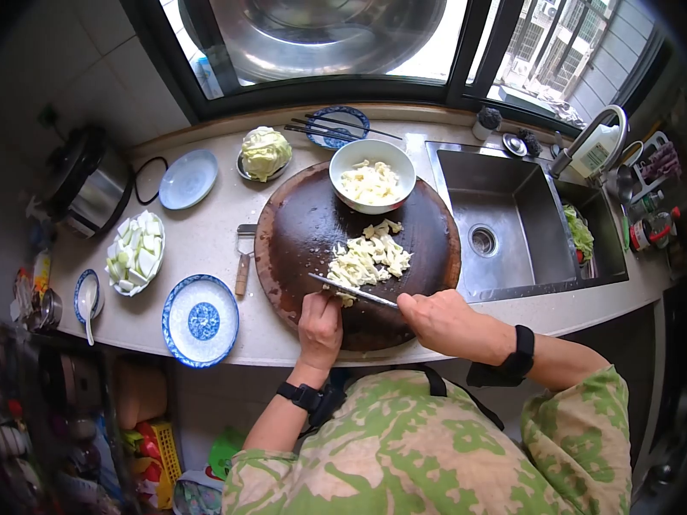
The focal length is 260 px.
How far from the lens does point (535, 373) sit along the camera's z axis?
223mm

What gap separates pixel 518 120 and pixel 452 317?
0.705 m

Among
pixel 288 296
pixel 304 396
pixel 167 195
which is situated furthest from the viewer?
pixel 167 195

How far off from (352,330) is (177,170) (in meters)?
0.587

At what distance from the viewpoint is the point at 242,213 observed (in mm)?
547

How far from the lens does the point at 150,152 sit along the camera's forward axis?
59.3cm

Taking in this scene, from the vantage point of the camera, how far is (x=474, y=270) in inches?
27.30

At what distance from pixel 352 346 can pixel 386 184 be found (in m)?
0.296

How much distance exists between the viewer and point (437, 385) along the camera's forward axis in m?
0.374

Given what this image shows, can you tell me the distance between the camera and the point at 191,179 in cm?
57.8

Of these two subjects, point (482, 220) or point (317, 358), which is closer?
point (317, 358)

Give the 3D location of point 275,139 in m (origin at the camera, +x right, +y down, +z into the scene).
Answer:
(-0.139, -0.247, 0.496)

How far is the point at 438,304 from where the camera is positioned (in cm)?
29.3

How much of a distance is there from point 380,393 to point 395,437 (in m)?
0.143

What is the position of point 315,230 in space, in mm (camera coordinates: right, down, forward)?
(-51, -50, 480)

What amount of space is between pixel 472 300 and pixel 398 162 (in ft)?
1.015

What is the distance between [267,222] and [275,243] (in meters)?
0.047

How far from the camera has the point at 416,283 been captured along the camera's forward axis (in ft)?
1.474

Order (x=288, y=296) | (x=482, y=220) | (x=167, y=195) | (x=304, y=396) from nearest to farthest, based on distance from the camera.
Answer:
1. (x=304, y=396)
2. (x=288, y=296)
3. (x=167, y=195)
4. (x=482, y=220)

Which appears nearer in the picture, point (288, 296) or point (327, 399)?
point (327, 399)

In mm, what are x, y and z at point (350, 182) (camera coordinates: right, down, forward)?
(13, -140, 482)

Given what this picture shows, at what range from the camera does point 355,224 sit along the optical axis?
48.3cm

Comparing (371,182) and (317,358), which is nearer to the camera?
(317,358)
